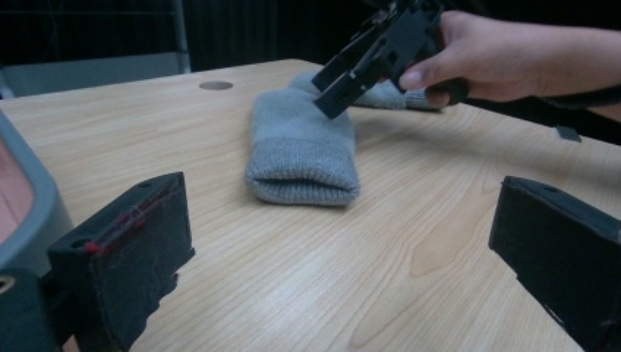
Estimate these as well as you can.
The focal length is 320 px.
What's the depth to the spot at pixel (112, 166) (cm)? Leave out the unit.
26.1
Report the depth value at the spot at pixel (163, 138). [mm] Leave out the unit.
312
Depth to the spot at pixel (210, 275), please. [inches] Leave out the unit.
6.8
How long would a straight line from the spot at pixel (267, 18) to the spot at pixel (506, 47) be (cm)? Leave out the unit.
110.9
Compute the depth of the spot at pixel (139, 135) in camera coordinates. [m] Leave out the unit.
0.315
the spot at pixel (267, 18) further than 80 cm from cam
yes
